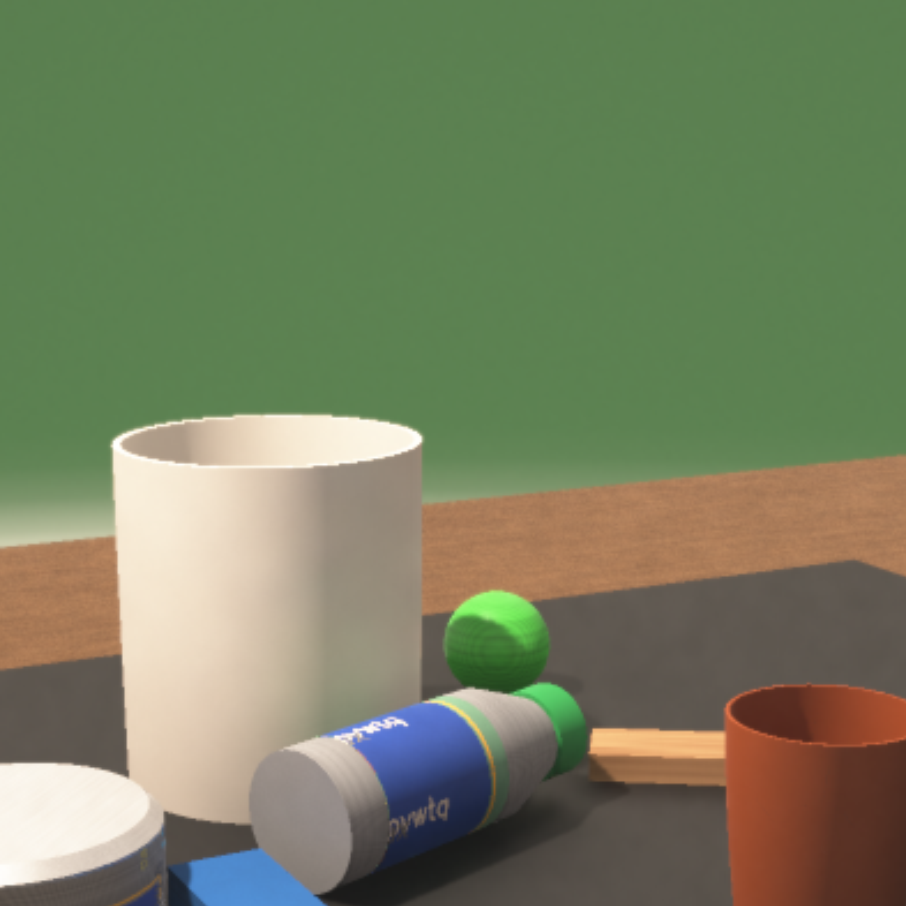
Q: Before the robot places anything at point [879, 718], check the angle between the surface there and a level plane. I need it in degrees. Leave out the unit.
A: 89
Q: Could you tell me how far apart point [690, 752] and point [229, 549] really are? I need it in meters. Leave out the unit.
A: 0.171
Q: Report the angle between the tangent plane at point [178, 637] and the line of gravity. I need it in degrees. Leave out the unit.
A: 1
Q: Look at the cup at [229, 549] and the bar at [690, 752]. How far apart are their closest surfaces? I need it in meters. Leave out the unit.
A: 0.056
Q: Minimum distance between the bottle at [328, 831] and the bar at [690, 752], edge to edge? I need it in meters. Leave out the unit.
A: 0.015
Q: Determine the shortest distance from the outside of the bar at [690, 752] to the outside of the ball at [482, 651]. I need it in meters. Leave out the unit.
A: 0.055
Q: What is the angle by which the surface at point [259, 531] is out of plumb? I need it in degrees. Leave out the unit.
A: 0
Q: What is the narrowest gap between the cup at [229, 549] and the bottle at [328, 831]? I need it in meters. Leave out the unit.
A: 0.010
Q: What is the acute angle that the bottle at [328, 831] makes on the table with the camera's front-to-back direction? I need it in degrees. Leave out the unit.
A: 42
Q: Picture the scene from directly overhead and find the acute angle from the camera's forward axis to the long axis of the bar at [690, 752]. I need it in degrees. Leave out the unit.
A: 84
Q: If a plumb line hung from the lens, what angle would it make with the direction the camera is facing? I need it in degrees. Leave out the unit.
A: 80
